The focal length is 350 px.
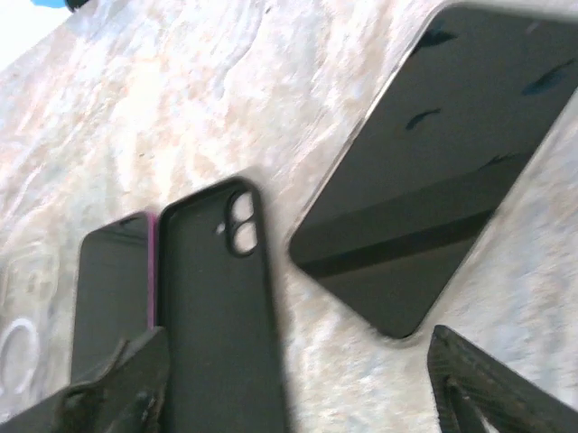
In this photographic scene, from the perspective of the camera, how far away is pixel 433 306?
132 millimetres

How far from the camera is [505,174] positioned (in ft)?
0.433

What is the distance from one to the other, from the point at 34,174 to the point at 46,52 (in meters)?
0.170

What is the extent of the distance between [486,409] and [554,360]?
75 millimetres

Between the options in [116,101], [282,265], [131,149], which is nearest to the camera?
[282,265]

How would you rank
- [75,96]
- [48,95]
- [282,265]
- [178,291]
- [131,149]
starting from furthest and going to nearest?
[48,95] > [75,96] > [131,149] > [178,291] > [282,265]

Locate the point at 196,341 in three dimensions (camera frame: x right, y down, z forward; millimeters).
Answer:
(-50, 65, 184)

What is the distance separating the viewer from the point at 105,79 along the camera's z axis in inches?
12.52

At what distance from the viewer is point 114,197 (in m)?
0.259

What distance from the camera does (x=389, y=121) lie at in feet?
0.530

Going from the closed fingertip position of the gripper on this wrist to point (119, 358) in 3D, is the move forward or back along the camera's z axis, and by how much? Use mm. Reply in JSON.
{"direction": "back", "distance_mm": 21}

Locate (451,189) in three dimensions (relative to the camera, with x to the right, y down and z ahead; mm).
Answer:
(63, -11, 140)

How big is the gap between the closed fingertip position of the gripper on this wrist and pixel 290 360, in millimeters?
74

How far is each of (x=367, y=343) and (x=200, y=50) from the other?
0.771ft

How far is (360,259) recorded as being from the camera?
0.150 metres

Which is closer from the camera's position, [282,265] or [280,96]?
[282,265]

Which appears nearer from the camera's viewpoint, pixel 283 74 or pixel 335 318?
pixel 335 318

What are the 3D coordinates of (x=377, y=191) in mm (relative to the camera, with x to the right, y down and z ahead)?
(37, -11, 155)

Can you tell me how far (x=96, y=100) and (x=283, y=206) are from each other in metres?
0.234

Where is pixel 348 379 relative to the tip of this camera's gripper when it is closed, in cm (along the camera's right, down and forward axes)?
(2.1, 3.4, 5.3)

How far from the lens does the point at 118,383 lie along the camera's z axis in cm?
6.9

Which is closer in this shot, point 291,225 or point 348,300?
point 348,300

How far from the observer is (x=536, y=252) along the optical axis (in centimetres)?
13.1

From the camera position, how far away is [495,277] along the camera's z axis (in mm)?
135

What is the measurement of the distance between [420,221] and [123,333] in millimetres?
173

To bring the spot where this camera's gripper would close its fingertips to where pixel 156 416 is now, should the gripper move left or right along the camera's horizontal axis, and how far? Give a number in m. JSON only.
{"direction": "left", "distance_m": 0.036}

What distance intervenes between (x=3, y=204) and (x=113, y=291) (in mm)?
218
